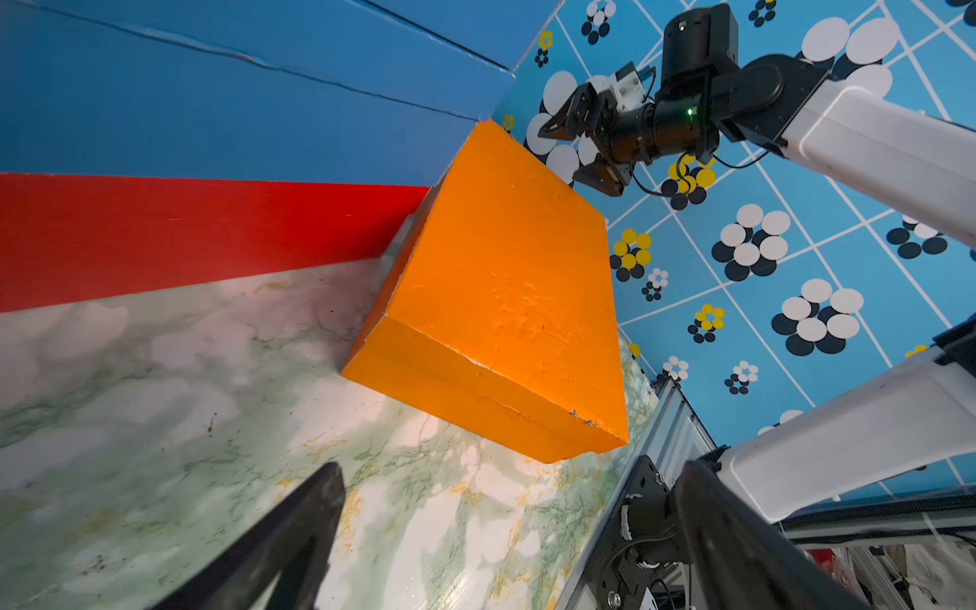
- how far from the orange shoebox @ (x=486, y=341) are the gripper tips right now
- Close to 18.5 centimetres.
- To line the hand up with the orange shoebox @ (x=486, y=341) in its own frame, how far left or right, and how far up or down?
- You'd move 1.5 centimetres to the left and 7.5 centimetres down.
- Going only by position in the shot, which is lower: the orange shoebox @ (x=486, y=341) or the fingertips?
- In the shot, the fingertips appear lower than the orange shoebox @ (x=486, y=341).
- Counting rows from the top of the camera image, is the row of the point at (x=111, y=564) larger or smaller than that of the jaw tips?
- The row number is larger for the point at (x=111, y=564).
